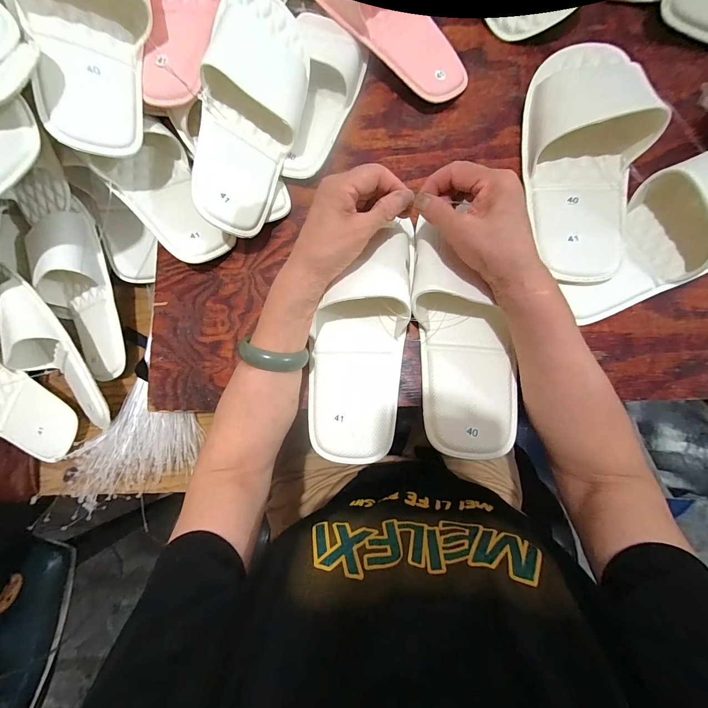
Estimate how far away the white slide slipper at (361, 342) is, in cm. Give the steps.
Edge pixels: (396, 218), (361, 465)
Actual size parallel to the image plane ≈ 25.6 cm
Apparent size = √((396 - 361)² + (465 - 218)²) = 249 px
Focal length ≈ 320 px
Distance from the camera = focal length × actual size / apparent size = 320 × 25.6 / 249 = 32.9 cm
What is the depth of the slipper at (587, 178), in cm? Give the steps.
Edge pixels: (624, 52), (549, 271)
Actual size parallel to the image plane ≈ 23.4 cm
Apparent size = √((624 - 549)² + (271 - 52)²) = 231 px
Distance from the camera = focal length × actual size / apparent size = 320 × 23.4 / 231 = 32.4 cm
